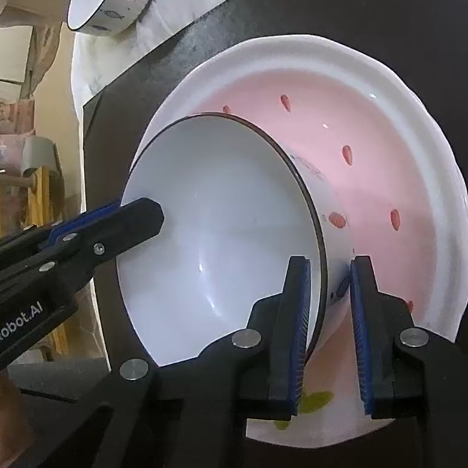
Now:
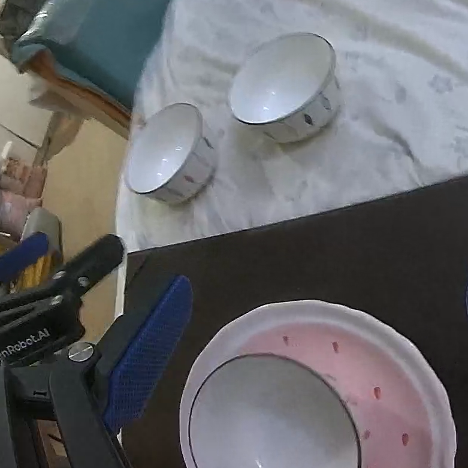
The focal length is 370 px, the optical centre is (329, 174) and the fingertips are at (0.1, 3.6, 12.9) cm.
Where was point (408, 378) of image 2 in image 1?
[386, 118]
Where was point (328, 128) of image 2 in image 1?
out of view
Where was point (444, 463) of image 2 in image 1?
[458, 250]
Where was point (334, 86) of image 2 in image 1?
out of view
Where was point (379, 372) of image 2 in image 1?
[345, 122]
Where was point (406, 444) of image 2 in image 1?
[398, 228]
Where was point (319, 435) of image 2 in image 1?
[272, 218]
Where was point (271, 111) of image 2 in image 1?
out of view
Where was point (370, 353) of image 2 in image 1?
[330, 97]
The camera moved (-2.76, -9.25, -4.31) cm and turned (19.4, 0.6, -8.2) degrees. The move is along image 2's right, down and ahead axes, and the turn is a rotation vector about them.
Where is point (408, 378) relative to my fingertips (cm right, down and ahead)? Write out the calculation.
In image 1: (386, 118)
Lens distortion: too large to triangulate
Estimated depth ~ 19.1 cm
Right of the camera ~ 4.7 cm
Down from the camera ~ 12.0 cm
Offset = (right, down, depth) - fingertips = (4.7, 12.0, 19.1) - (0.1, 3.6, 12.9) = (4.6, 8.4, 6.2) cm
Between the fingers? no
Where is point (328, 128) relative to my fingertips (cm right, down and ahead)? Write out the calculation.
In image 1: out of view, so can't triangulate
Estimated depth ~ 34.9 cm
Right of the camera = (x - centre x) * depth / focal length = (328 - 329) * 34.9 / 370 = -0.1 cm
Down from the camera = (y - centre y) * depth / focal length = (128 - 174) * 34.9 / 370 = -4.3 cm
Offset = (right, down, depth) - fingertips = (-0.1, -4.3, 34.9) - (0.1, 3.6, 12.9) = (-0.2, -7.9, 22.0) cm
Between the fingers? no
